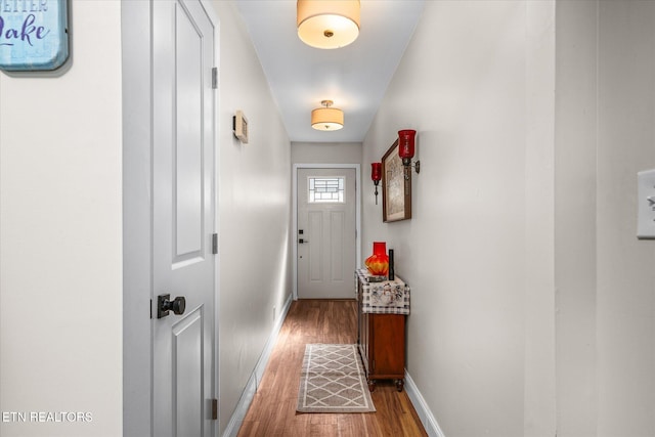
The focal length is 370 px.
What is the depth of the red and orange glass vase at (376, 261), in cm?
286.3
